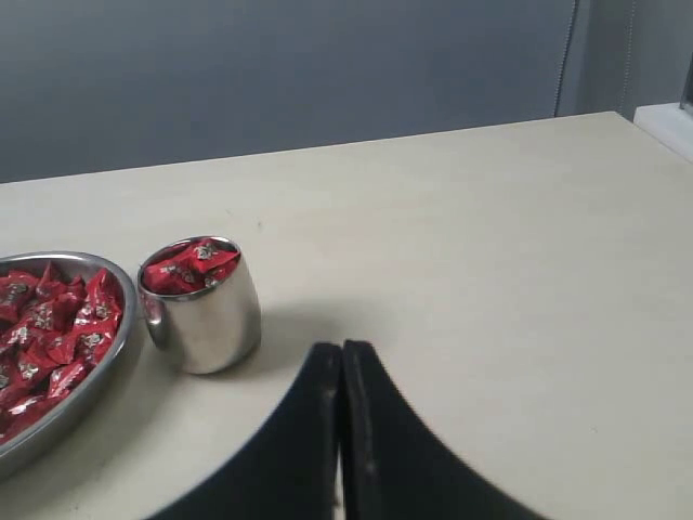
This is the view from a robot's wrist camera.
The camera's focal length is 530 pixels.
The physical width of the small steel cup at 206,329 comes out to 7.0 cm.
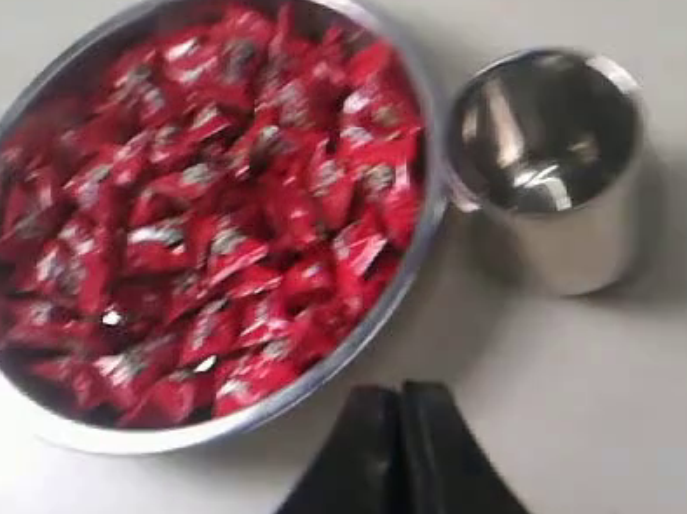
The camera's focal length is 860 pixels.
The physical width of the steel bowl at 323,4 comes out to 22.1 cm.
